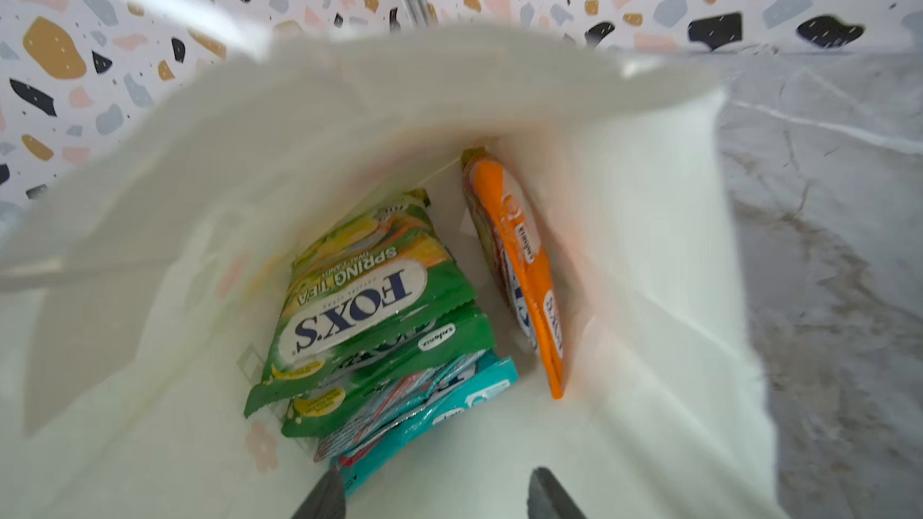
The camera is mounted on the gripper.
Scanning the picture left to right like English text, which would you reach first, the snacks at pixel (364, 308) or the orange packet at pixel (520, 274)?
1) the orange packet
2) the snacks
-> 2
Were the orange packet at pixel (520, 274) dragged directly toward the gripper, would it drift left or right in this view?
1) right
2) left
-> 2
